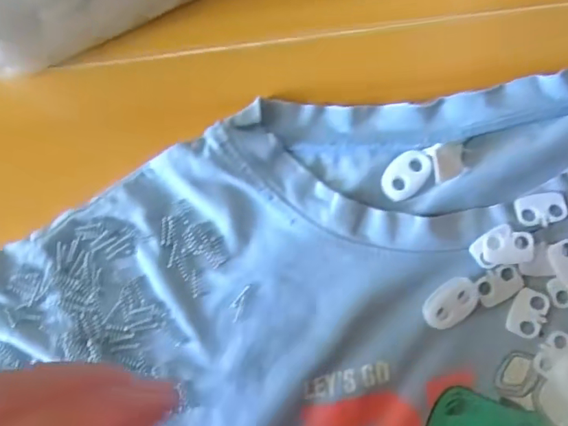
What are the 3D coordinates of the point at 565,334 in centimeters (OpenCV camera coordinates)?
(10.7, 4.6, 18.7)

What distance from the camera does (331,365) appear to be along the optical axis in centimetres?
19.8

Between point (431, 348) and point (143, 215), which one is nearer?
point (431, 348)

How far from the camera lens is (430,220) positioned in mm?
193

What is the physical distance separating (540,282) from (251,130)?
0.13 m

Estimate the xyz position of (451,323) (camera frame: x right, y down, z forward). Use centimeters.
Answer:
(6.4, 4.2, 19.0)

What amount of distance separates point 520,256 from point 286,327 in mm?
95

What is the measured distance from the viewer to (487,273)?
0.19 metres

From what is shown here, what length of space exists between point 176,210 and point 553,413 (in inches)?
6.62

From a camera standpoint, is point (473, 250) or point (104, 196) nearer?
point (473, 250)

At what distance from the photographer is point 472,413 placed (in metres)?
0.19

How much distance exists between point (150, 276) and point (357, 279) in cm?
8.6

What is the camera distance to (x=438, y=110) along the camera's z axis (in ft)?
0.68

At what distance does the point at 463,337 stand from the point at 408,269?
0.03 meters

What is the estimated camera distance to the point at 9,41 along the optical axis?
20.6 centimetres

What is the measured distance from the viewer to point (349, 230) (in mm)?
201

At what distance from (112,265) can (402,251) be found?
121 mm

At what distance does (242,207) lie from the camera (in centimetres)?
21.0

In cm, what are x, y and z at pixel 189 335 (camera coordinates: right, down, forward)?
(-3.8, 5.0, 20.7)

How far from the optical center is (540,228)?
0.626ft
